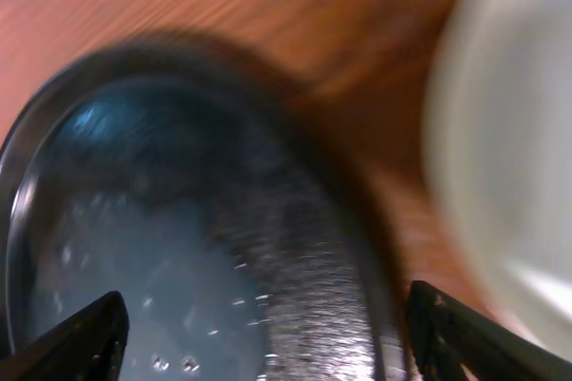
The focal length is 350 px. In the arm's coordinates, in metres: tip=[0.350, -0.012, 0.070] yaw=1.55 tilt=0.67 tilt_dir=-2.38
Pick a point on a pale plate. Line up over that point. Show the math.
Pale plate: at (525, 159)
Spot straight below the gripper: (336, 267)
Error right in the image ~ 0.071 m
Error up in the image ~ 0.047 m
Image right, in the arm's axes = (cos(yaw), sin(yaw)) = (cos(1.55), sin(1.55)) = (0.021, 1.000)
Image up, in the arm's axes = (-sin(yaw), cos(yaw)) = (-1.000, 0.021)
Move = error right * image right + error up * image up = 0.071 * (0.021, 1.000) + 0.047 * (-1.000, 0.021) = (-0.046, 0.072) m
Goal = tip + move = (0.350, -0.012) + (-0.046, 0.072) = (0.304, 0.060) m
Length of the move = sqrt((-0.046)**2 + 0.072**2) = 0.085 m
Lined up already (within 0.02 m)? 0.085 >= 0.02, so no
